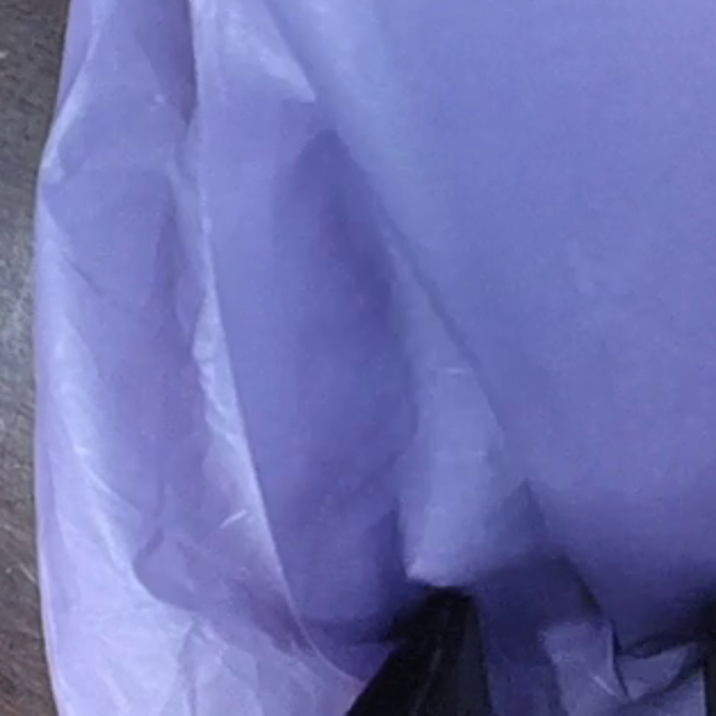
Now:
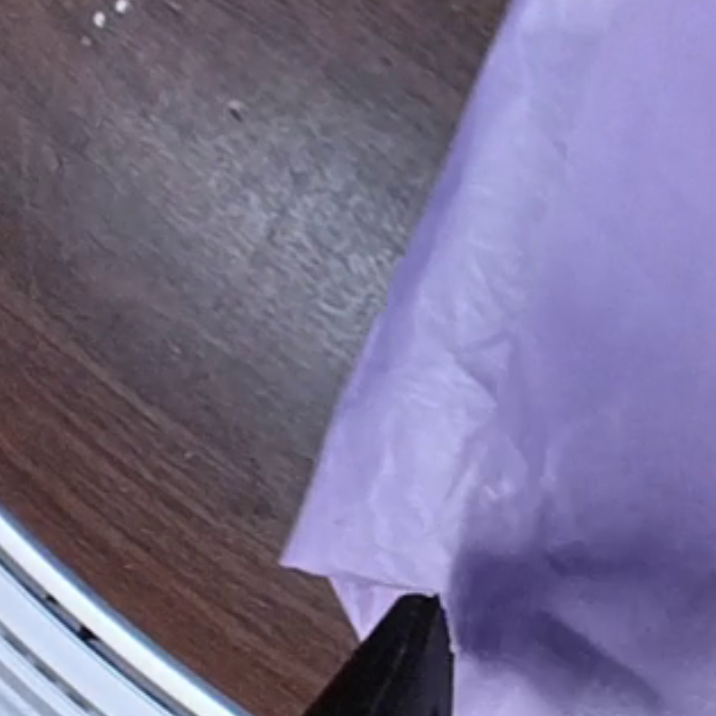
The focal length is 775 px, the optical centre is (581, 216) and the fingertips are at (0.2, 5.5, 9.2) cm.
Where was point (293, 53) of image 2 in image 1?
out of view
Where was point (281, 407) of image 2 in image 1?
out of view
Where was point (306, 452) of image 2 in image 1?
[19, 627]
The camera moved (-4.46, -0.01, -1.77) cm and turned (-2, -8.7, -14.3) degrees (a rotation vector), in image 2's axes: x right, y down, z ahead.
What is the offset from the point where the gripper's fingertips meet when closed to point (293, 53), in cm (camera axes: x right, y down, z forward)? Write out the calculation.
Same point in image 1: out of view, so can't triangulate
Depth: about 11.8 cm
Right of the camera: about -4.7 cm
Down from the camera: about -2.7 cm
From the fingertips = (right, down, depth) - fingertips = (-4.7, -2.7, 11.8) - (0.2, 5.5, 9.2) = (-4.9, -8.2, 2.6) cm
Between the fingers? no
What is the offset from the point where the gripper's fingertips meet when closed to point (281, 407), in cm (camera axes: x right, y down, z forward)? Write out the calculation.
Same point in image 1: out of view, so can't triangulate
Depth: about 12.7 cm
Right of the camera: about -5.3 cm
Down from the camera: about 3.4 cm
From the fingertips = (right, down, depth) - fingertips = (-5.3, 3.4, 12.7) - (0.2, 5.5, 9.2) = (-5.5, -2.1, 3.5) cm
Between the fingers? no
